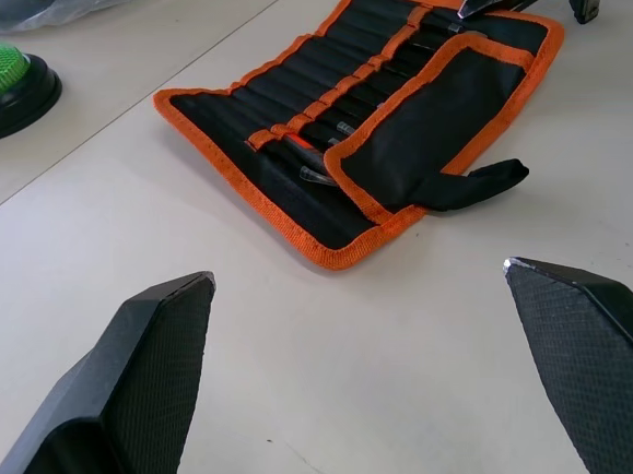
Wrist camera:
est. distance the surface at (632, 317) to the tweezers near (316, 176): 173 millimeters
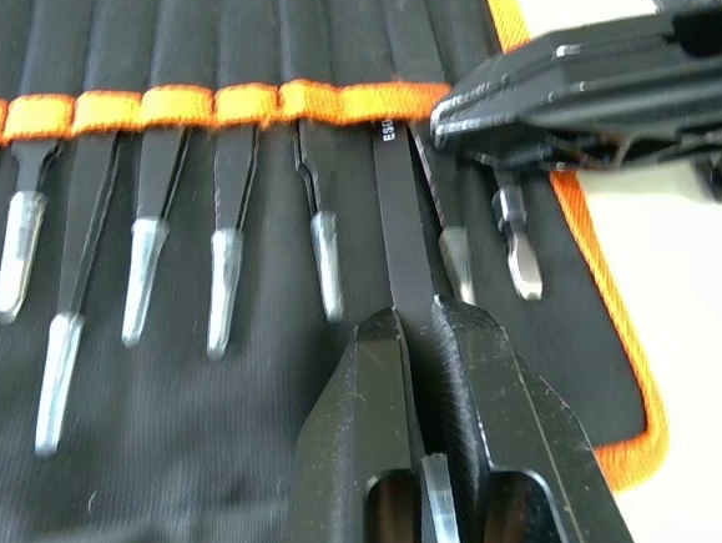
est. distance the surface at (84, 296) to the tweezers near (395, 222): 66 millimeters
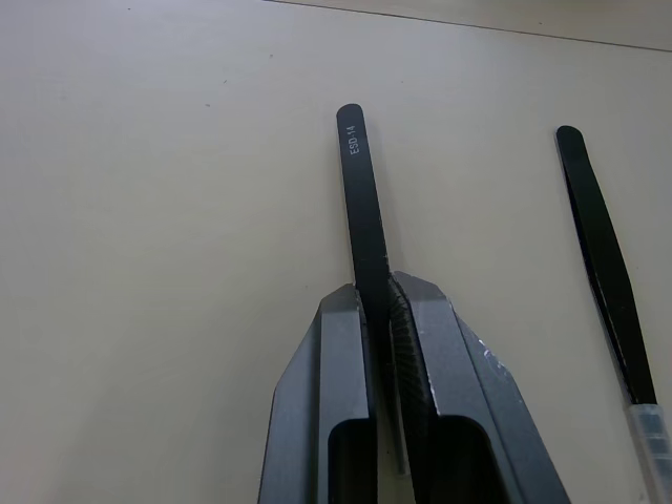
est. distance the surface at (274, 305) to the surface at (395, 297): 32 millimeters
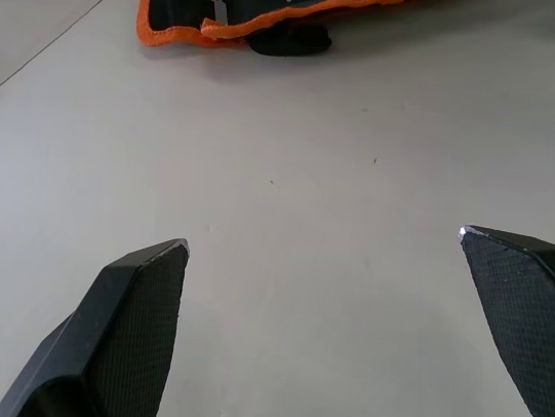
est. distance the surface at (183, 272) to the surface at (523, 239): 75 millimeters
